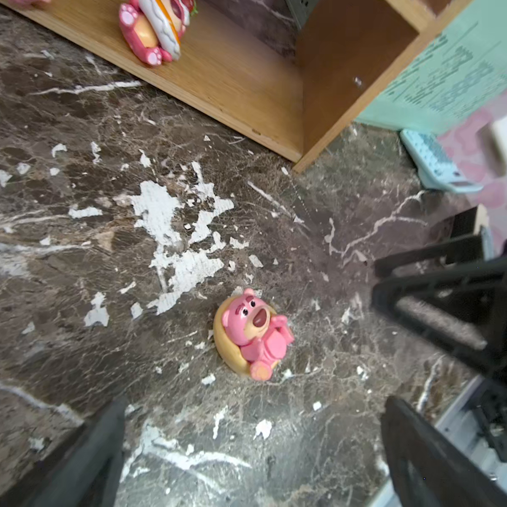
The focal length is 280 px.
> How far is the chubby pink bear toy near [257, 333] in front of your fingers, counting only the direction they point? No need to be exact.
0.09 meters
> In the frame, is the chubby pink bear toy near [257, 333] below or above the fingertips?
Above
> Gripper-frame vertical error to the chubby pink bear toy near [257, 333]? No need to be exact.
Down 0.05 meters
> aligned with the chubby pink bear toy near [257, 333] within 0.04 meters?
No
